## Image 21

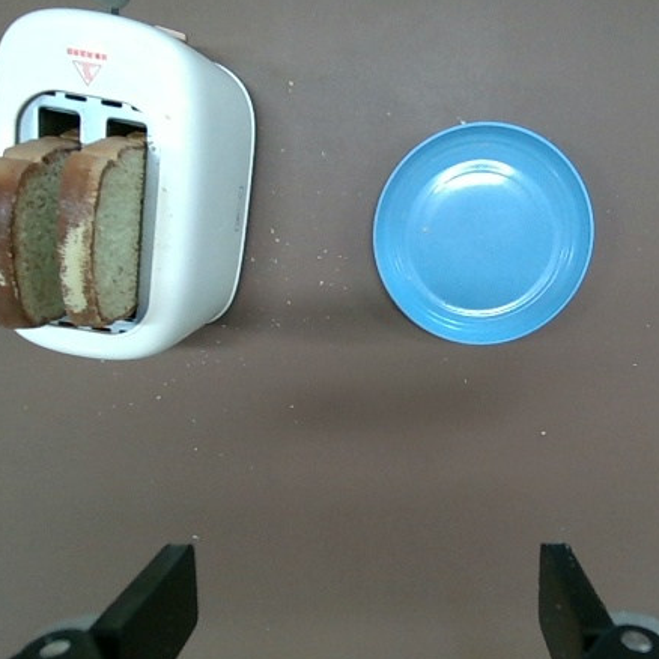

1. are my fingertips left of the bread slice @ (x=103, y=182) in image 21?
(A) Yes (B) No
B
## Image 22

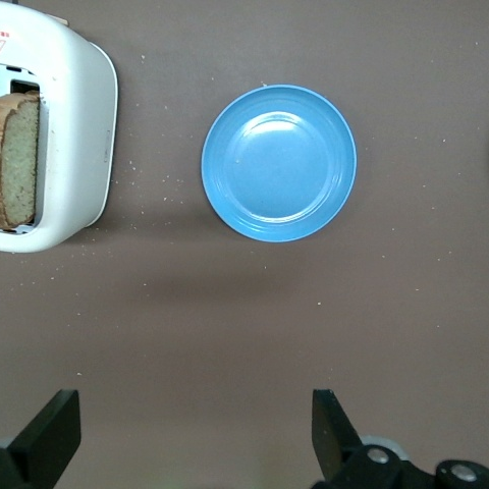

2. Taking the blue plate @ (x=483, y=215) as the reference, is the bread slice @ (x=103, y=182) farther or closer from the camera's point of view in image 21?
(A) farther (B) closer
B
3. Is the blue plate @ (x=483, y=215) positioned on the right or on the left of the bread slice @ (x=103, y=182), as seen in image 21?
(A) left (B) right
B
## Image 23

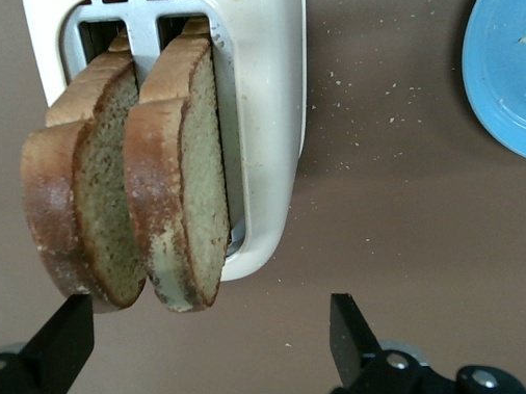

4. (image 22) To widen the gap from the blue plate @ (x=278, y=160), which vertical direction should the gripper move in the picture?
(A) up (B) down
B
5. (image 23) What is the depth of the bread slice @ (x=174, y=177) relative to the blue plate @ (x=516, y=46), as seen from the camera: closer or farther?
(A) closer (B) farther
A
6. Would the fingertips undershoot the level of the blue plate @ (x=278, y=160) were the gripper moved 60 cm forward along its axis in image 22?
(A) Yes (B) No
B
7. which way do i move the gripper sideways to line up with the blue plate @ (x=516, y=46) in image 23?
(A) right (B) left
A
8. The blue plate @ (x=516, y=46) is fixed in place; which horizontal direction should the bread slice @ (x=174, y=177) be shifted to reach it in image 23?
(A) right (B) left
A
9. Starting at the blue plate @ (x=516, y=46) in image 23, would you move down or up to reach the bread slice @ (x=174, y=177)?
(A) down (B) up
A
